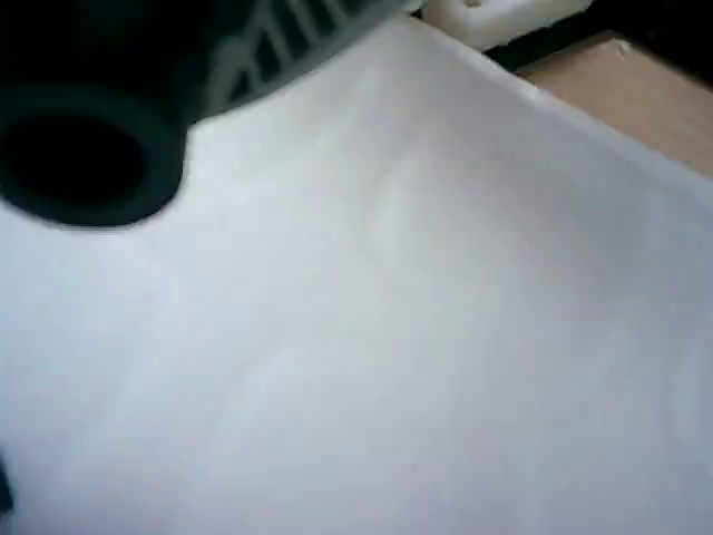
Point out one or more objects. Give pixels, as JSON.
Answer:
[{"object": "sleeve", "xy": [88, 157]}]

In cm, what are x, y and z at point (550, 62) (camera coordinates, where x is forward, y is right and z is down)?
(18.4, 7.3, -7.1)

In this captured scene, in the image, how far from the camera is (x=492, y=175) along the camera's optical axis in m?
0.201

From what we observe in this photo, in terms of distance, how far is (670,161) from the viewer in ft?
0.649

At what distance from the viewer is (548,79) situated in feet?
0.613

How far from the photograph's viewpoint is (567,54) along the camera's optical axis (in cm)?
18.3

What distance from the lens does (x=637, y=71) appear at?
0.185 meters

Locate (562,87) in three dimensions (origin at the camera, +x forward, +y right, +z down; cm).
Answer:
(18.8, 7.8, -6.4)

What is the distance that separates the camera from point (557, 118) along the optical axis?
19.2cm

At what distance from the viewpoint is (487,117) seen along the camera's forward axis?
192 millimetres

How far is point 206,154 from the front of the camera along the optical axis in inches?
7.82
